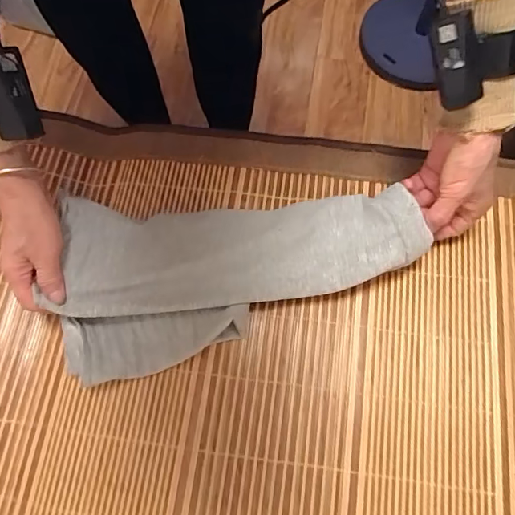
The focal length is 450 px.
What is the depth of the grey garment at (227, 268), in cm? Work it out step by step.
Edges: (62, 263), (429, 250)
Actual size ≈ 39.0 cm
Apparent size = √((429 − 62)² + (263 − 250)²) = 367 px
Depth = focal length × actual size ÷ apparent size = 450 × 39.0 ÷ 367 = 47.8 cm
